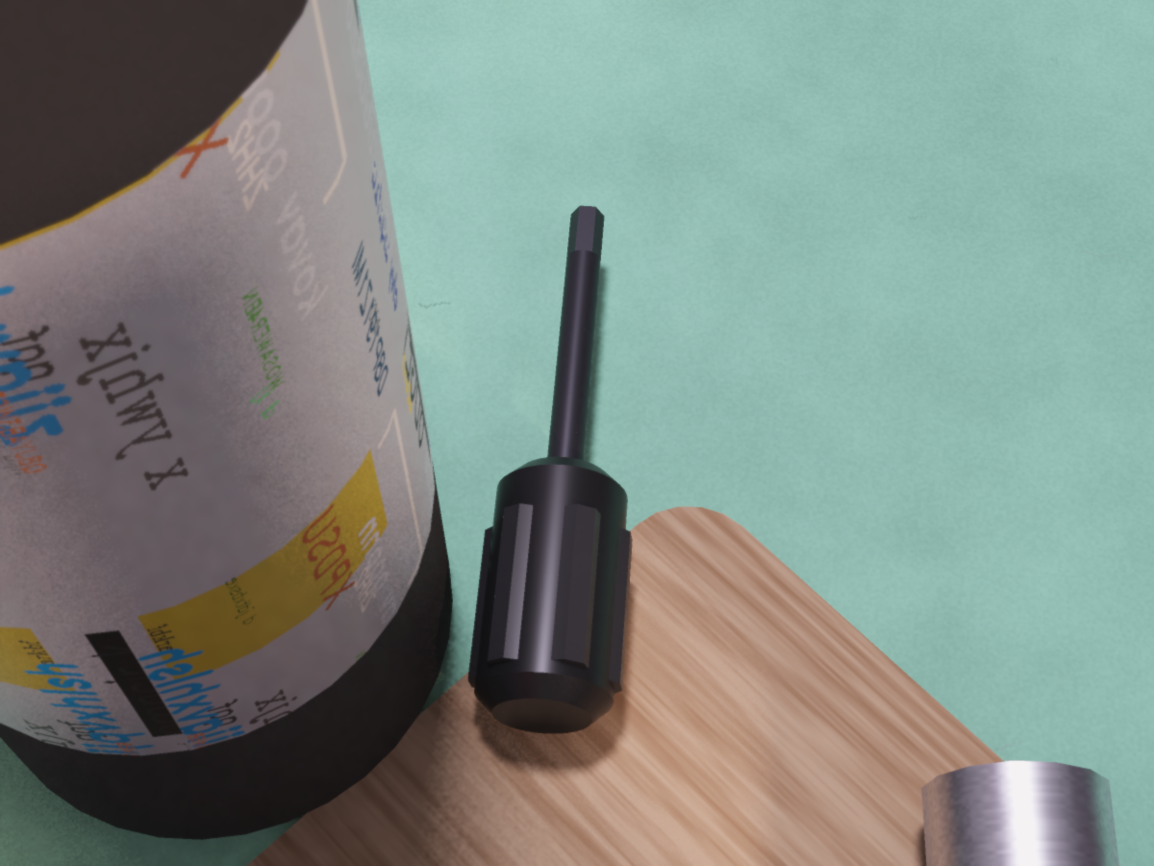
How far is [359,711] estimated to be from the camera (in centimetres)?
24.2

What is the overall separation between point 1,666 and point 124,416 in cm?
5.9

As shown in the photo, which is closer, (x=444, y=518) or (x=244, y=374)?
(x=244, y=374)

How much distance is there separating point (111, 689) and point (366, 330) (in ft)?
0.187

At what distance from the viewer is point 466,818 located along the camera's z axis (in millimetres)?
259

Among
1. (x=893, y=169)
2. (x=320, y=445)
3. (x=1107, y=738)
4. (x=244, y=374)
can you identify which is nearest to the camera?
(x=244, y=374)

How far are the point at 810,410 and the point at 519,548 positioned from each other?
66 millimetres

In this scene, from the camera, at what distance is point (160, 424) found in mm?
157

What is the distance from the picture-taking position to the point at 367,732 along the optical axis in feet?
0.823

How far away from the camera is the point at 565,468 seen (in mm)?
264

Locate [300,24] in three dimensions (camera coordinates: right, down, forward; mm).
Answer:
(-23, -34, 140)

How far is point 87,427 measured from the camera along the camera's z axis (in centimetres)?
15.2

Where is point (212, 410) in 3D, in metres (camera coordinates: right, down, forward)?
(-0.035, -0.002, 0.161)

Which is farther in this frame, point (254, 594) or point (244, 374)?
point (254, 594)

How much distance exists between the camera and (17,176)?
12.3 centimetres

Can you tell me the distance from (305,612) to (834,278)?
0.457ft

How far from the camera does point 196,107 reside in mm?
131

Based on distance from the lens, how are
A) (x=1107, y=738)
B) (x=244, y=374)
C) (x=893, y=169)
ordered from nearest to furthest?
(x=244, y=374)
(x=1107, y=738)
(x=893, y=169)

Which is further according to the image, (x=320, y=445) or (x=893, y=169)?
(x=893, y=169)

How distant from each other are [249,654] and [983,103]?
19.3 centimetres

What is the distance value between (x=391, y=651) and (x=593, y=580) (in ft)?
0.112

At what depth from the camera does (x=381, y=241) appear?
18.0 centimetres

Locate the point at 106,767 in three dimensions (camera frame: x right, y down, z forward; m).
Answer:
(-0.063, 0.045, 0.228)
